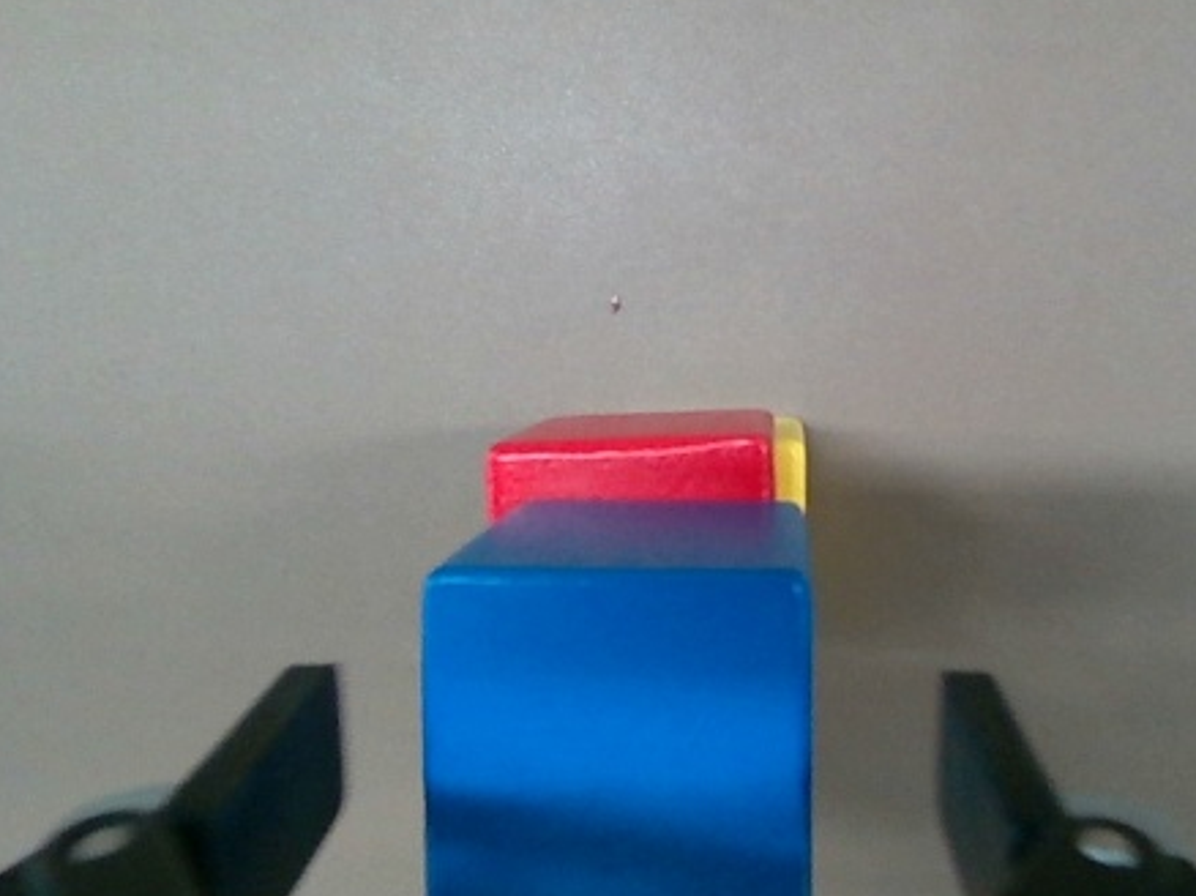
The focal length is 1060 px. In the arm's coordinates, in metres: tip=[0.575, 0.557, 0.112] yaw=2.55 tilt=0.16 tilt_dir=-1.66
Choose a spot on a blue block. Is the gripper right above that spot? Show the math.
Blue block: at (621, 725)
Where the gripper would land: (652, 703)
Error right in the picture: about 0.000 m
Error up in the picture: about 0.006 m, after correcting for the viewing angle (in raw pixels, the point is below the landing spot)
Picture right, in the arm's axes = (cos(yaw), sin(yaw)) = (cos(2.55), sin(2.55)) = (-0.830, 0.558)
Picture up, in the arm's axes = (-sin(yaw), cos(yaw)) = (-0.558, -0.830)
Move = error right * picture right + error up * picture up = 0.000 * (-0.830, 0.558) + 0.006 * (-0.558, -0.830) = (-0.003, -0.005) m
Target = tip + move = (0.575, 0.557) + (-0.003, -0.005) = (0.572, 0.552) m
Length of the move = sqrt((-0.003)^2 + (-0.005)^2) = 0.006 m
Lined up (within 0.02 m)? 0.006 < 0.02, so yes
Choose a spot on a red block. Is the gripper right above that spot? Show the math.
Red block: at (626, 468)
Where the gripper would land: (652, 703)
Error right in the picture: about -0.008 m
Error up in the picture: about 0.033 m
Picture right, in the arm's axes = (cos(yaw), sin(yaw)) = (cos(2.55), sin(2.55)) = (-0.830, 0.558)
Picture up, in the arm's axes = (-sin(yaw), cos(yaw)) = (-0.558, -0.830)
Move = error right * picture right + error up * picture up = -0.008 * (-0.830, 0.558) + 0.033 * (-0.558, -0.830) = (-0.012, -0.032) m
Target = tip + move = (0.575, 0.557) + (-0.012, -0.032) = (0.563, 0.525) m
Length of the move = sqrt((-0.012)^2 + (-0.032)^2) = 0.034 m
Lined up (within 0.02 m)? 0.034 >= 0.02, so no
